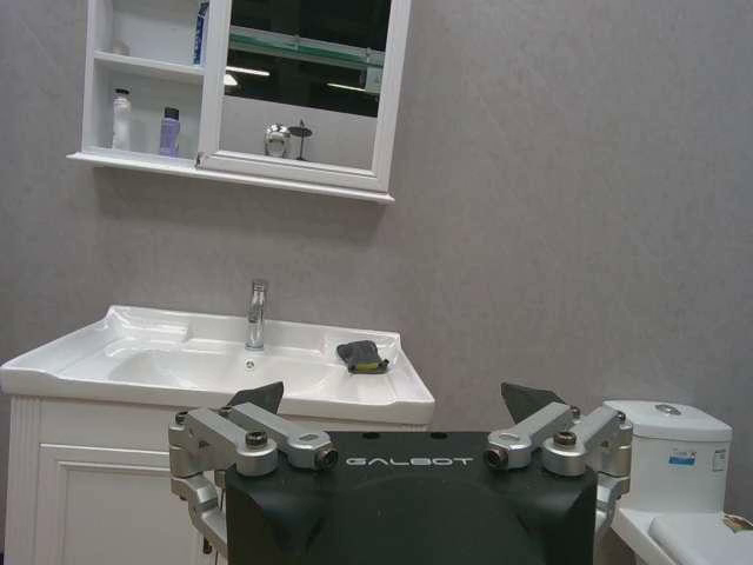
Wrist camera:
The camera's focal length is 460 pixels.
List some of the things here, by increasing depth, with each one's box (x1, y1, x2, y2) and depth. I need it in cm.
white vanity cabinet: [6, 397, 214, 565], 80.6 cm
white bathroom sink: [0, 306, 434, 425], 103.3 cm
white bottle: [112, 88, 132, 151], 105.6 cm
purple bottle: [159, 107, 180, 157], 107.9 cm
dark gray cloth: [336, 340, 389, 374], 111.2 cm
white vanity cabinet: [68, 0, 411, 204], 112.1 cm
chrome faucet: [246, 279, 268, 351], 115.1 cm
white toilet: [606, 401, 753, 565], 122.3 cm

